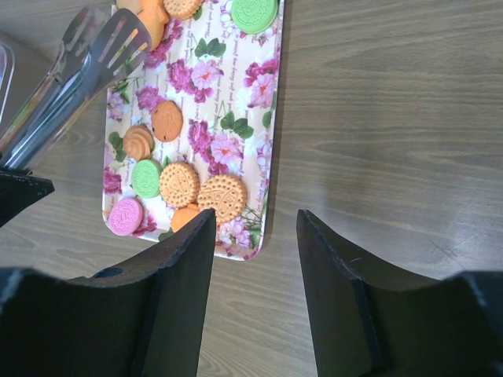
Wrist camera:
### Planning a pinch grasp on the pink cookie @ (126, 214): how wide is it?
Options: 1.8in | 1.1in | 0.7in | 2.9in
1.8in

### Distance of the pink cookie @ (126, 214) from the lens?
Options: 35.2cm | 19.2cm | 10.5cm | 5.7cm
35.2cm

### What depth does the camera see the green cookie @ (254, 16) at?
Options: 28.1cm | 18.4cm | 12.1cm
28.1cm

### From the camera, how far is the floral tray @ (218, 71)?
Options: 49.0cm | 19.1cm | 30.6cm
30.6cm

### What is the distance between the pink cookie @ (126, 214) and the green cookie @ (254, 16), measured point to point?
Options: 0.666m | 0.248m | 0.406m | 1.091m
0.248m

